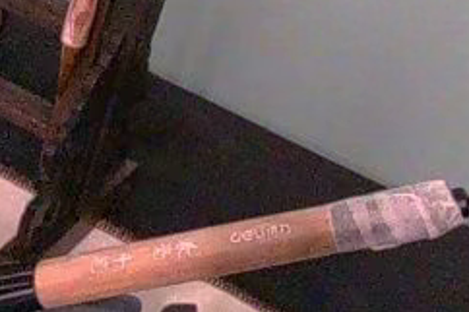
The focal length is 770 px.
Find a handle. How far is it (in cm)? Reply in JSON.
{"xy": [419, 212], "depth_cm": 19.6}
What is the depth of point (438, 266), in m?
0.421
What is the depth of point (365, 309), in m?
0.369
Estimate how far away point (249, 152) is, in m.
0.455
